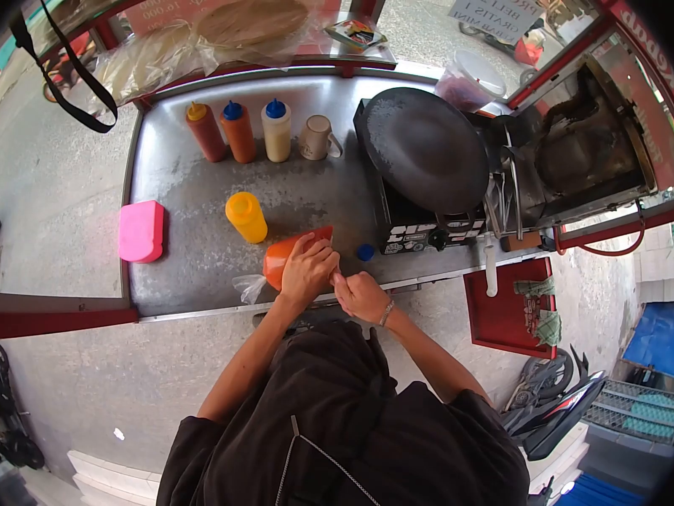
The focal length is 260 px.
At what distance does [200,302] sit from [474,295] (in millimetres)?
1325

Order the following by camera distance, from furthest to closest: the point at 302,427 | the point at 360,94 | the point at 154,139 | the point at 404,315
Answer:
the point at 360,94, the point at 154,139, the point at 404,315, the point at 302,427

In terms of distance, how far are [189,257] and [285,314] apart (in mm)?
293

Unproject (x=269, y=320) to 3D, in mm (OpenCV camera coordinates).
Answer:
(-118, 118, 430)

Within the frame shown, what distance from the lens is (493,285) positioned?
0.628 metres

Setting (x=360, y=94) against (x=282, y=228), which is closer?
(x=282, y=228)

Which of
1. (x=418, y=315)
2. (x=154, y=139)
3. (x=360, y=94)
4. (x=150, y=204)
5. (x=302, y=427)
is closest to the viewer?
(x=302, y=427)

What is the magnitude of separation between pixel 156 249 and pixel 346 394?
0.521m

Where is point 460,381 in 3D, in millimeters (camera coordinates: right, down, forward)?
(218, 218, 373)

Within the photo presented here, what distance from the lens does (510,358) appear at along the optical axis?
5.107 feet

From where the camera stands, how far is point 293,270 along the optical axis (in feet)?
1.513

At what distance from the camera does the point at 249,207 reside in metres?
0.407

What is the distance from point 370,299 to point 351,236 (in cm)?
22.6

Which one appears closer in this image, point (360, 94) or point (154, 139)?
point (154, 139)

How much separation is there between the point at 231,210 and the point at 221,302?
24.0 centimetres

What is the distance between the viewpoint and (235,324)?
146.4 centimetres

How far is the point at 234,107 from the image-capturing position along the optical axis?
414 mm

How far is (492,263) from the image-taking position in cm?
63.8

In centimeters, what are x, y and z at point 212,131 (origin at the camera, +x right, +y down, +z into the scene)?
(-27.1, -27.2, 48.1)

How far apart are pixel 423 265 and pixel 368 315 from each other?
28.8 cm

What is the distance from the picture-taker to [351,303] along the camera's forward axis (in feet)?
1.432

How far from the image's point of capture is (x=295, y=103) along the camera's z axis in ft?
2.184

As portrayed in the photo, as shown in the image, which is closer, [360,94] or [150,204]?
[150,204]
